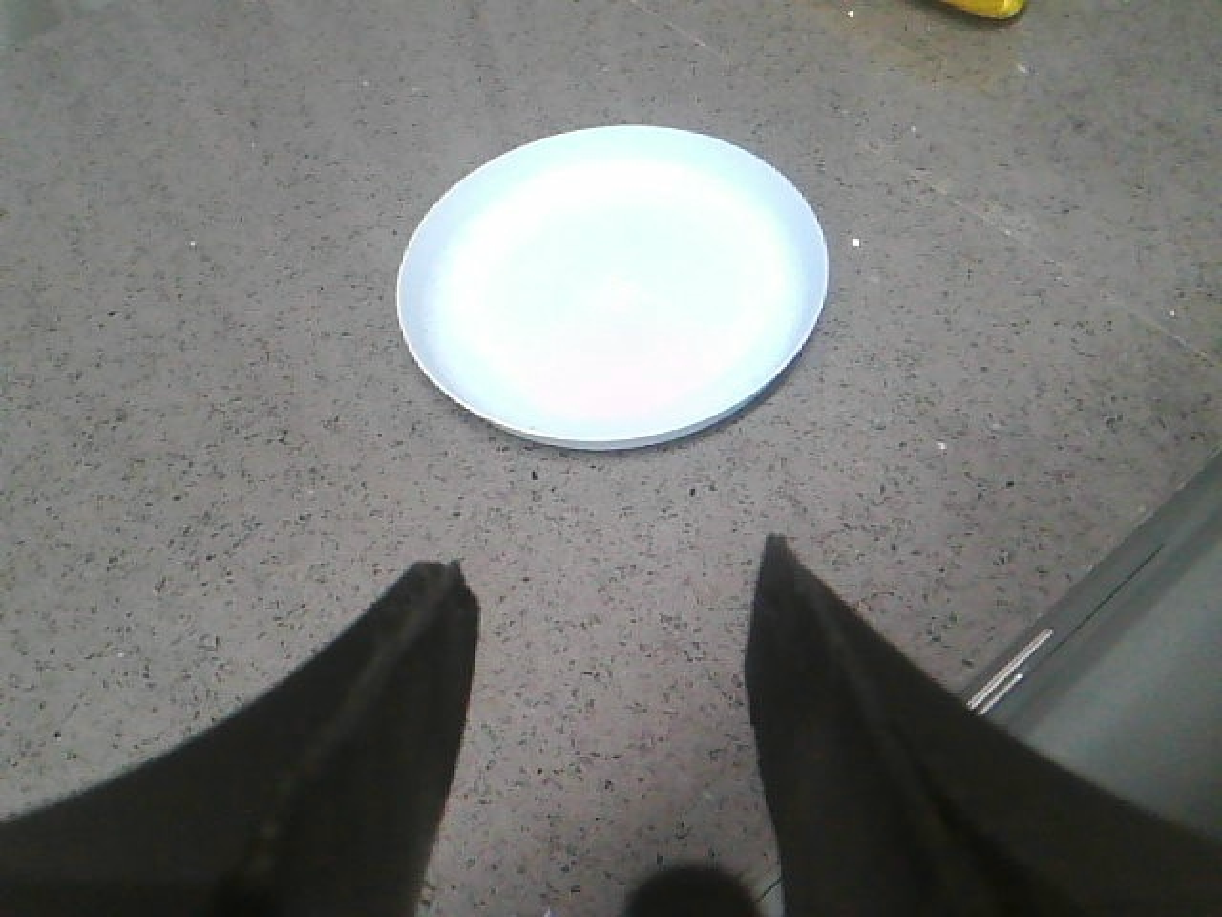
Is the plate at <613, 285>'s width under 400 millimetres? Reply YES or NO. YES.
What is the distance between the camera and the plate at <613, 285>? 41.2 centimetres.
